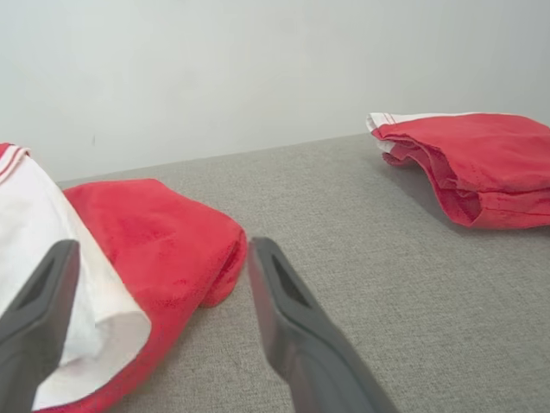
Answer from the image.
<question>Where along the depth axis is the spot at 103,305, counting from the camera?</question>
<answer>15.6 cm.</answer>
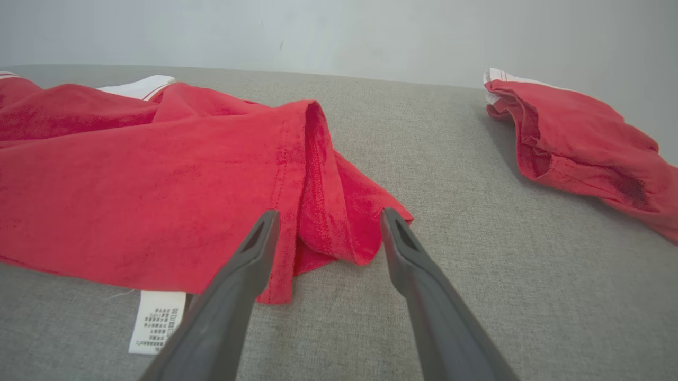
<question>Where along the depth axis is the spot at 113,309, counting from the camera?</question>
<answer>14.0 cm.</answer>
